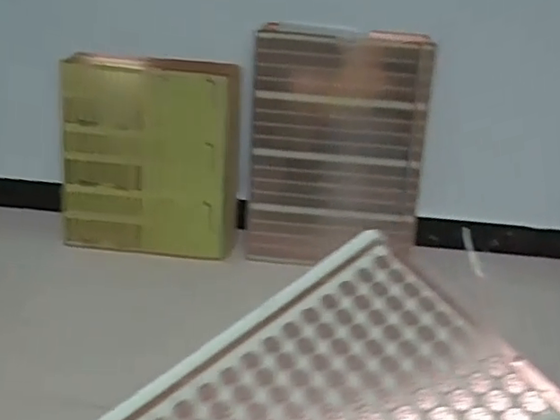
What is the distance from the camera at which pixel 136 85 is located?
1511 mm

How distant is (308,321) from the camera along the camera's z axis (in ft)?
1.145

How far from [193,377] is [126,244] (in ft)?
4.255

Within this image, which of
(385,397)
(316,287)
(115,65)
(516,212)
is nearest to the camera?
(385,397)

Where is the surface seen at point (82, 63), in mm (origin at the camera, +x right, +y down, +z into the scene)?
(-483, -360, 1502)

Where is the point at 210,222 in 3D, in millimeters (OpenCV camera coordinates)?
(-177, 31, 1541)

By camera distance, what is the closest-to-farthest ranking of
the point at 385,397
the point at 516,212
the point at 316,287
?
1. the point at 385,397
2. the point at 316,287
3. the point at 516,212

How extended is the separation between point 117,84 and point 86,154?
19.8cm

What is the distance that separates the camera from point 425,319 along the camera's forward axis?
347mm

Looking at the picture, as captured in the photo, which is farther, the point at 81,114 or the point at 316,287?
the point at 81,114

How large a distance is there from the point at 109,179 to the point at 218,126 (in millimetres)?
317

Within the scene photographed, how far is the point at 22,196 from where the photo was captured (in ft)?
5.860

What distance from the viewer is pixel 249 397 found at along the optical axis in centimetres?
32.3

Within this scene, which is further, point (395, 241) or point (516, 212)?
point (516, 212)

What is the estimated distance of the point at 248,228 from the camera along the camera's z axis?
1.582 meters

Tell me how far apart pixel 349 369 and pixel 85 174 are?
1.358m

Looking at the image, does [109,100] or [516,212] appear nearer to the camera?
[109,100]

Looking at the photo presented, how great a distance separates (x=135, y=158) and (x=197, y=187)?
0.586ft

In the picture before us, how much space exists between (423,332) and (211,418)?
0.419 feet

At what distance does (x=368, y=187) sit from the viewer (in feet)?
4.972

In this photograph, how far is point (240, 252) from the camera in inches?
62.56

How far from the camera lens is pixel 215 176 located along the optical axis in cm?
153.8

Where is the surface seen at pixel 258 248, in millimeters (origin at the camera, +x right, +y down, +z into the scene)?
(-55, 101, 1586)
